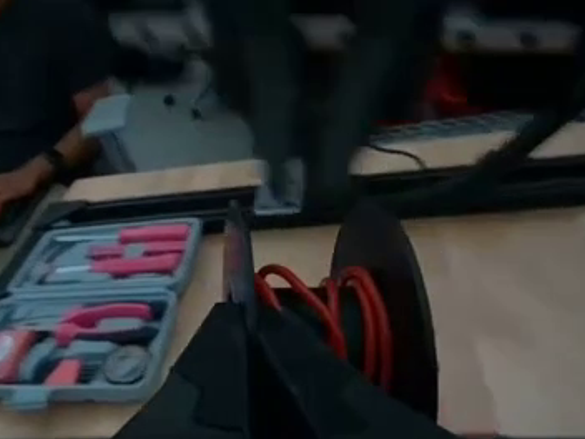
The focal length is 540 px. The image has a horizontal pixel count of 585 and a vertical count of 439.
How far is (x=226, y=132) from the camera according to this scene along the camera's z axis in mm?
2821

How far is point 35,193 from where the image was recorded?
1141mm

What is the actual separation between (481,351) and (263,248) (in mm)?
247

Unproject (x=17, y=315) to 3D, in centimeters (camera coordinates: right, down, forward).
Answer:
(-28.3, 9.9, 51.5)

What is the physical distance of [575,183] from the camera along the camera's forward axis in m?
0.61

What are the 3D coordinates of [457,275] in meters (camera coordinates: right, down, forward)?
(0.151, 0.053, 0.532)

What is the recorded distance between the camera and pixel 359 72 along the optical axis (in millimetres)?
173

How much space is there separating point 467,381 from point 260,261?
24.0 cm

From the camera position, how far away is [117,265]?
22.54 inches

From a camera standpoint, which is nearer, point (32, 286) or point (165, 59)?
point (165, 59)

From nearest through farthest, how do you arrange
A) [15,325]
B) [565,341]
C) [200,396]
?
[200,396], [565,341], [15,325]

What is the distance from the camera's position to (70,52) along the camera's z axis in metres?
1.24

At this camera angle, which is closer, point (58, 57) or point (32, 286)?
point (32, 286)

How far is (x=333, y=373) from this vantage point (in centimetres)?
7.6

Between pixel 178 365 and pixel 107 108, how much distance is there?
1256 mm

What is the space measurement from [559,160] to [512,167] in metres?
0.09

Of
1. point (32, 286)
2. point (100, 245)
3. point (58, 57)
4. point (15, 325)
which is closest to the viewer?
point (15, 325)

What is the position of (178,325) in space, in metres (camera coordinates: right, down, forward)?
(-0.111, 0.103, 0.510)

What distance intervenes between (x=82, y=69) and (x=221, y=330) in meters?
1.34

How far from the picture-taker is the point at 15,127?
4.141 feet

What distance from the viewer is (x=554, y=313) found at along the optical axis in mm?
479

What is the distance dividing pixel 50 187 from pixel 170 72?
1095 mm

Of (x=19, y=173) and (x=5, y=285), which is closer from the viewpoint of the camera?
(x=5, y=285)
